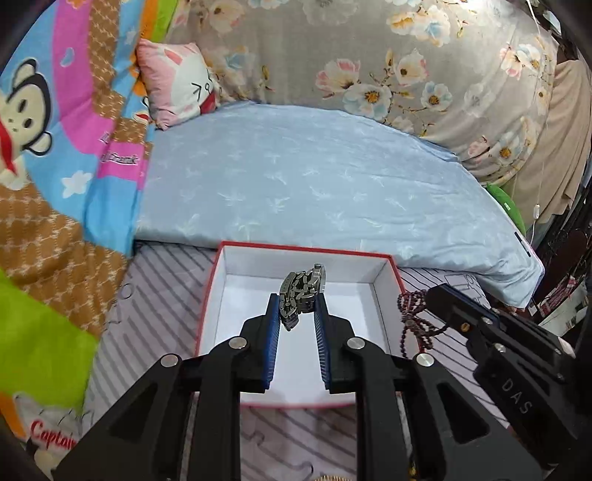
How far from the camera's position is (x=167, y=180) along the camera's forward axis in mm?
384

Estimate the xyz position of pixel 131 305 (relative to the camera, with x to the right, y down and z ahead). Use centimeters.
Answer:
(-22.1, 8.7, 23.8)

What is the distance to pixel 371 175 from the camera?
550 mm

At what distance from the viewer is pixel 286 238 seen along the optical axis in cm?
33.2

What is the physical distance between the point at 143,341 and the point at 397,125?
1.207m

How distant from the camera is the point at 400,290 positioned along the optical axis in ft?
0.859

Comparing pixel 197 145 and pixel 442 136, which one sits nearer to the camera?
pixel 197 145

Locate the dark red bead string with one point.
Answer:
(411, 322)

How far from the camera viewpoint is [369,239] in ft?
1.179

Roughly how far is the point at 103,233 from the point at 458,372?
58.0 centimetres

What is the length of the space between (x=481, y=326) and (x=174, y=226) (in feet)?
1.197

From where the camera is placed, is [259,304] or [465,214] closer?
[259,304]

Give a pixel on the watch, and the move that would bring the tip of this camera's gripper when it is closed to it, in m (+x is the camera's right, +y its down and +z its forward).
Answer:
(303, 296), offset (0.005, -0.004, -0.006)

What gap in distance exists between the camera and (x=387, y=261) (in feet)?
0.988

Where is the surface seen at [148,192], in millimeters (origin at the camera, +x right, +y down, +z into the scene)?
(-273, -88, 350)

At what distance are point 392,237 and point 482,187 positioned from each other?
93.0 cm

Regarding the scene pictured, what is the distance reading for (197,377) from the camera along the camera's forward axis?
0.207 ft

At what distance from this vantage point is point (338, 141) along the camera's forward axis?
0.694 m

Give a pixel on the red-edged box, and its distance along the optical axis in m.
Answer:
(381, 285), 0.312 m

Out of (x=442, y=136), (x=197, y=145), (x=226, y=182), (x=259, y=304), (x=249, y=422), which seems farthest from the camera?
(x=442, y=136)
